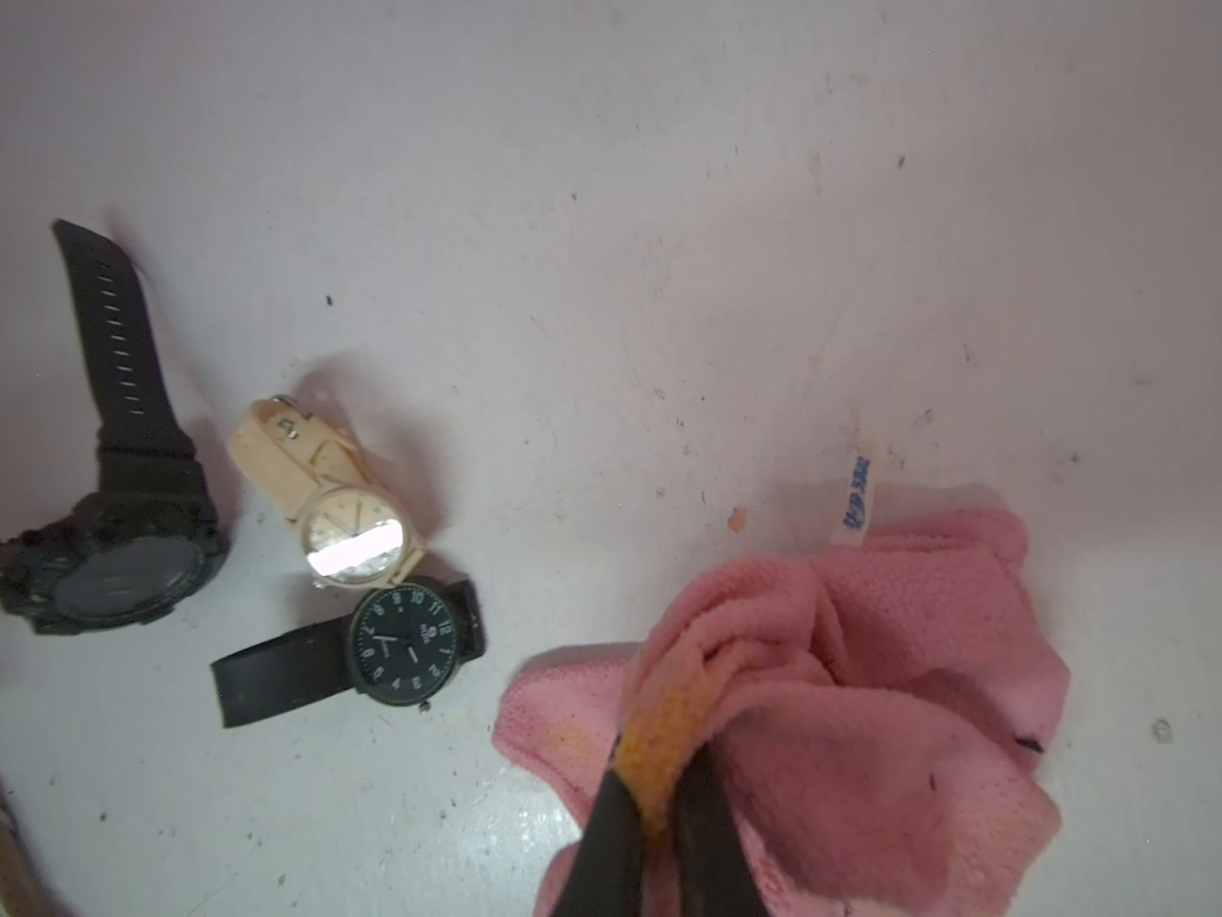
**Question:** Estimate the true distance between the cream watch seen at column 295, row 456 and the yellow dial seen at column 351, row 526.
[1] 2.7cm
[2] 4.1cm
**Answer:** 1

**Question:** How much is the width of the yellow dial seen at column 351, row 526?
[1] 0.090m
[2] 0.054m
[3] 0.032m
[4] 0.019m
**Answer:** 3

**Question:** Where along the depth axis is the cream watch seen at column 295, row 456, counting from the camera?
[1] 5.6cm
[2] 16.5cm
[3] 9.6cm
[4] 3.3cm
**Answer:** 2

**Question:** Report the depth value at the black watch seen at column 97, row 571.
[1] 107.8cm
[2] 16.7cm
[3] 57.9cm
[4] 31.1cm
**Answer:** 2

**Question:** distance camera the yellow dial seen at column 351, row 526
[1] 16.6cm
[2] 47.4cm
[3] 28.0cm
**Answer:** 1

